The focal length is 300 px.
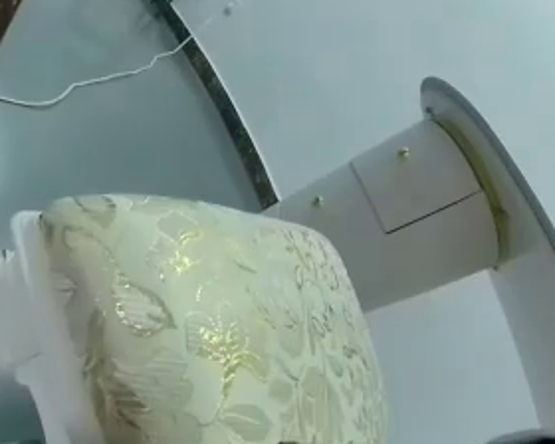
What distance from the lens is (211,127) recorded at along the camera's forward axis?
4.746 feet

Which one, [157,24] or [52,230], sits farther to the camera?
[157,24]

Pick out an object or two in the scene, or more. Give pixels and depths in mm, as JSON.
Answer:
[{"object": "stool", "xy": [217, 375], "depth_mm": 84}]

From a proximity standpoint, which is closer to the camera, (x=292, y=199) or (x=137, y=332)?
(x=137, y=332)

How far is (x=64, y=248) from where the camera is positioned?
0.241ft

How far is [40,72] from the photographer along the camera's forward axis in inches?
24.94

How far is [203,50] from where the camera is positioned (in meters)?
1.736

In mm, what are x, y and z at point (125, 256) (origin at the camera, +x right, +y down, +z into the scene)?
(-45, 9, 83)

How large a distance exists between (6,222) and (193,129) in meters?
0.971

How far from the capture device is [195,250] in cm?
10.3

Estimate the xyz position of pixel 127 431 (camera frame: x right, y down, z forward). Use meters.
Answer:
(-0.036, 0.054, 0.058)

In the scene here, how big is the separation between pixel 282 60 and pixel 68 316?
1.685m

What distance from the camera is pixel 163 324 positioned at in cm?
7.9

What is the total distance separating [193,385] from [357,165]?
0.746m

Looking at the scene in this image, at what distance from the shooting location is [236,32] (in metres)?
1.658

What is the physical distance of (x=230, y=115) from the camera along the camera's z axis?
1612 mm

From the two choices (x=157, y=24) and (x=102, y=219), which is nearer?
(x=102, y=219)

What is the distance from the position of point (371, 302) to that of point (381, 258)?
123mm
